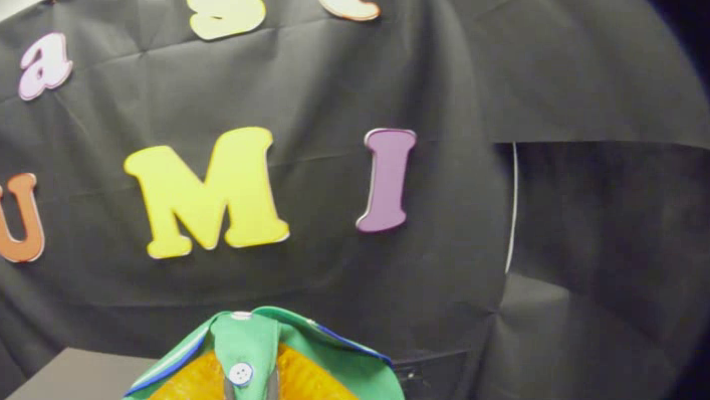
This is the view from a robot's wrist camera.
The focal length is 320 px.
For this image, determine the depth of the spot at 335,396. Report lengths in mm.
88 millimetres.
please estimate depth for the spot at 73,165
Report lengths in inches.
23 inches.
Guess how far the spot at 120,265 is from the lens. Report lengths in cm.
65 centimetres.
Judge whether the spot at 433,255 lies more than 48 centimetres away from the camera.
Yes.
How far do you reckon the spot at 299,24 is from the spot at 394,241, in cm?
67 centimetres.
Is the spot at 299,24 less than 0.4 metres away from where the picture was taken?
No.
